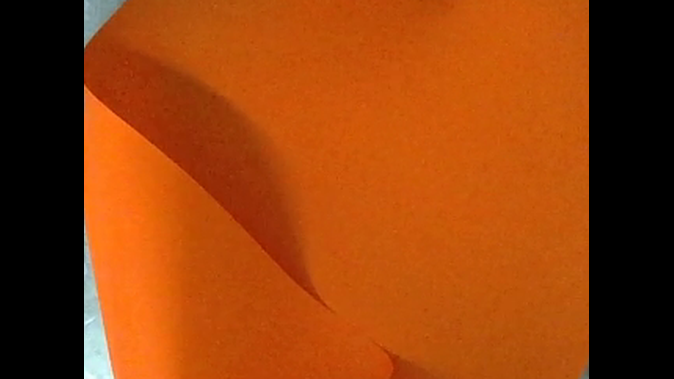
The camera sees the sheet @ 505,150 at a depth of 9.7 centimeters.
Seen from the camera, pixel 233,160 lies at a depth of 10.7 centimeters.
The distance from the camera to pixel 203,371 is 9.8 centimeters.
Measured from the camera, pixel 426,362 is 9.2 centimeters away.
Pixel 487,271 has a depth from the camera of 9.4 centimeters.
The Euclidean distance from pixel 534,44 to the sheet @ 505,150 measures 1.8 centimeters.
